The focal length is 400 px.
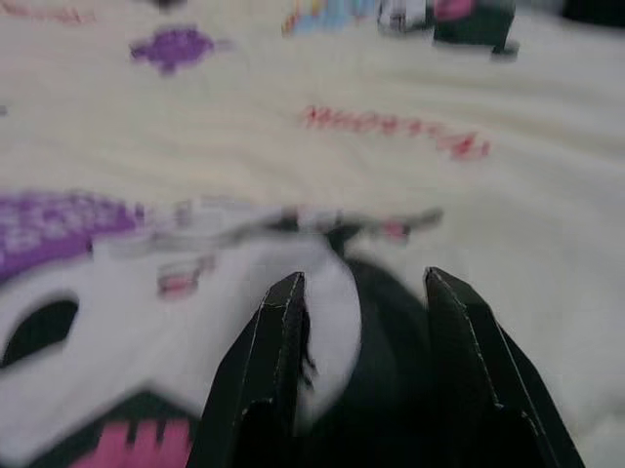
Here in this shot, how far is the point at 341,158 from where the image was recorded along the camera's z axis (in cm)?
23.4

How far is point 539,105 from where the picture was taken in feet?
0.782

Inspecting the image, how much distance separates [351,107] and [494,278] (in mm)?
193

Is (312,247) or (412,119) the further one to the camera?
(412,119)

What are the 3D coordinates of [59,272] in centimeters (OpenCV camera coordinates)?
(-8.0, 1.1, 12.2)

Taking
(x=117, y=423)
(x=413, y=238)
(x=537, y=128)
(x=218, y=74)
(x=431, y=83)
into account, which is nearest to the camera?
(x=117, y=423)

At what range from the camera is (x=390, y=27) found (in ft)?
1.217

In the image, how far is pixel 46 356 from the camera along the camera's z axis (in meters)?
0.100

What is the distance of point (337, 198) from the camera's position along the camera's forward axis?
20.5 cm

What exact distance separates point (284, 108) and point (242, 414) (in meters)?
0.266

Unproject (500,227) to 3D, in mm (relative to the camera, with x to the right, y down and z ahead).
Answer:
(73, -3, 159)

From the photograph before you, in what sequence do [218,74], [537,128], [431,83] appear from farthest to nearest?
1. [218,74]
2. [431,83]
3. [537,128]

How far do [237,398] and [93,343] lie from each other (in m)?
0.053

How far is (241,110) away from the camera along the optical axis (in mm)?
299

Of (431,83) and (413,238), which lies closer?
(413,238)

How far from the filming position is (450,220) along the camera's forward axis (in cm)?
16.6

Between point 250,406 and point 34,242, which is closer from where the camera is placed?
point 250,406

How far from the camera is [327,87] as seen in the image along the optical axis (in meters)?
0.325

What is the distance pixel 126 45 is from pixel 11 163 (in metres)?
0.238

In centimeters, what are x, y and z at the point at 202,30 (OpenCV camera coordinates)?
(-13.1, -23.5, 44.8)

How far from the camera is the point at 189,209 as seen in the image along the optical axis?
184 millimetres

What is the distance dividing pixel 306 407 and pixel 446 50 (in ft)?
1.007

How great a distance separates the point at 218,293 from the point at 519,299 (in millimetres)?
97
